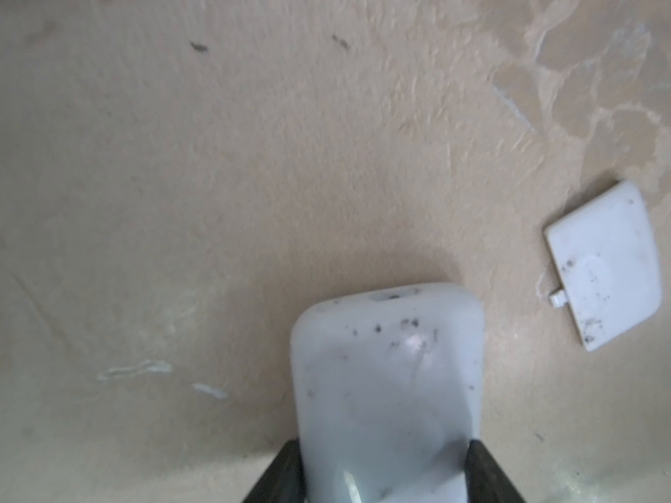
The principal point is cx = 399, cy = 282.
What translation vector, in centimetres, points from the camera to the remote? Axes: x right, y down, z forward. [0.0, 2.9, 8.2]
